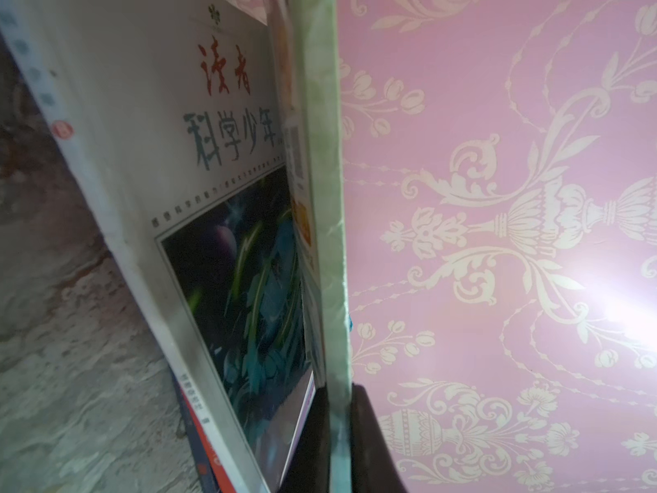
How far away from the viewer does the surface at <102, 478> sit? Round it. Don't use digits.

Eleven centimetres.

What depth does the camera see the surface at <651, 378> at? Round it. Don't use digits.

Thirty-one centimetres.

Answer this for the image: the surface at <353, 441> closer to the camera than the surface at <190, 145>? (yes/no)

Yes.

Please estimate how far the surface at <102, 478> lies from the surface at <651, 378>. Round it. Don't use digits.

Fifty-one centimetres.

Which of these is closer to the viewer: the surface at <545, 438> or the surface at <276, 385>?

The surface at <276, 385>.

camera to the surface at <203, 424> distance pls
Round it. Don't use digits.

Eleven centimetres.

